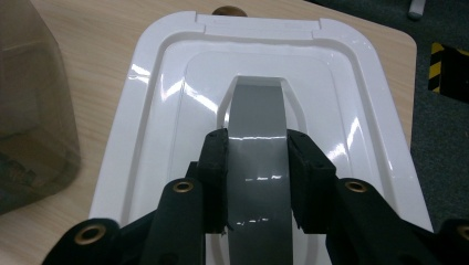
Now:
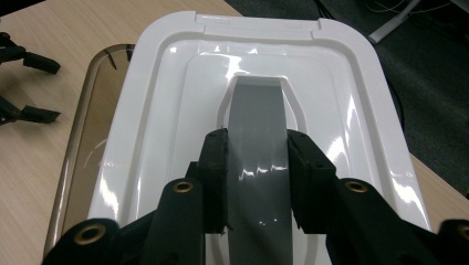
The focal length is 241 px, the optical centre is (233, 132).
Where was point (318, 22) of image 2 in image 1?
moved
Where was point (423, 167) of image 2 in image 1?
[336, 15]
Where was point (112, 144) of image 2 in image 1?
moved
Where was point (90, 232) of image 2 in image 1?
on the gripper
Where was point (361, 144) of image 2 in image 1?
moved
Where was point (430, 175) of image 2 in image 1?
[348, 20]
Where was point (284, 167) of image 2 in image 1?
moved
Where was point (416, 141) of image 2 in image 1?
hidden
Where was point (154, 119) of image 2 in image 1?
moved
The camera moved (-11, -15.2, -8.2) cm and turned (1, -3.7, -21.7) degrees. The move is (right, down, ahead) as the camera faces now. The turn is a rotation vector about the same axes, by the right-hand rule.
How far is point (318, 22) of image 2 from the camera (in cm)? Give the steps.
In image 1: it moved, so can't triangulate
Estimated depth ≈ 18.0 cm
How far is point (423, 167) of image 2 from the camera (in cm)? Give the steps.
In image 1: (336, 15)
Lens distortion: small
Corrected for the turn = (336, 15) rotated by (-1, 3.7, 21.7) degrees = (391, 66)
Disparity in y = 66 - 167 = -101 px
Pixels from centre = 66 - 132 = -66 px
Depth = (focal length · move down - pixels from centre · move ahead) / disparity = (241 · (-15.2) - (-66) · (-8.2)) / (-101) = (-3663.2 - 541.2) / (-101) = -4204.4 / (-101) = 41.6 cm
